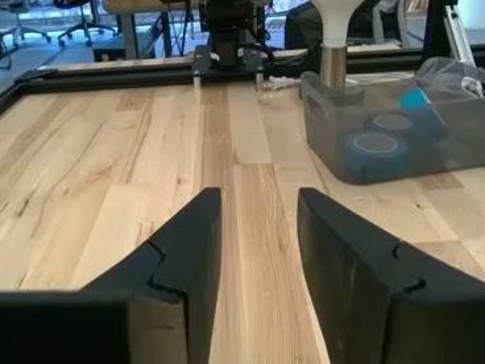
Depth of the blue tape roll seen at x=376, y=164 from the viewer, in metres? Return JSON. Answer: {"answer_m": 0.417}
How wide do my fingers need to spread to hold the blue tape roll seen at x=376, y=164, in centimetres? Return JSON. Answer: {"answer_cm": 6.2}
